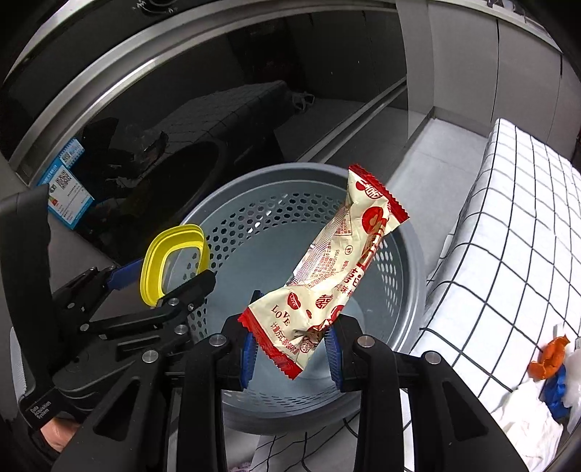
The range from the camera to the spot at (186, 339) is 0.095 m.
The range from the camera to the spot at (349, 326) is 0.091 m.
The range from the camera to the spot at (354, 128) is 0.438 m.
